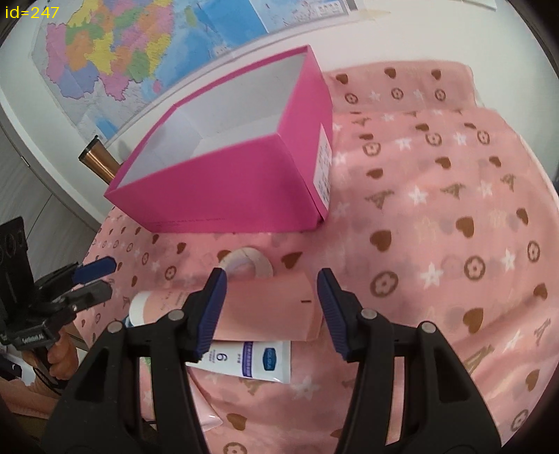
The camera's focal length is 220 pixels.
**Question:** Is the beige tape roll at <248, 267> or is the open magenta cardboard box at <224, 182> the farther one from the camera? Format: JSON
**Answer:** {"result": "beige tape roll"}

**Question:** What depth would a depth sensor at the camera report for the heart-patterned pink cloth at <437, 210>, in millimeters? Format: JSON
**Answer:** {"result_mm": 142}

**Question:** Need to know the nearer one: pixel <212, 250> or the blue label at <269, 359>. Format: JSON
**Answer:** {"result": "blue label at <269, 359>"}

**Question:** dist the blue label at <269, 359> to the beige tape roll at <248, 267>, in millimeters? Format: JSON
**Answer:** {"result_mm": 90}

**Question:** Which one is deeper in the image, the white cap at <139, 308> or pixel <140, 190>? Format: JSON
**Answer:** {"result": "pixel <140, 190>"}

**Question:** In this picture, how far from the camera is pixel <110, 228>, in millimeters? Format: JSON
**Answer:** {"result_mm": 426}

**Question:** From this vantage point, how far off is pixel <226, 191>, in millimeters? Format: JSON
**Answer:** {"result_mm": 165}

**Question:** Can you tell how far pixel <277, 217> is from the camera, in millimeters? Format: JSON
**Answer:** {"result_mm": 182}

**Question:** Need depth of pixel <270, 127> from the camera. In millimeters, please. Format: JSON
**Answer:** {"result_mm": 328}

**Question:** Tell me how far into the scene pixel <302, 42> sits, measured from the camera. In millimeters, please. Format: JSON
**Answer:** {"result_mm": 250}

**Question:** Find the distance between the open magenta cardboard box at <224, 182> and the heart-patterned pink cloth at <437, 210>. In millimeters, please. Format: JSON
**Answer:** {"result_mm": 176}

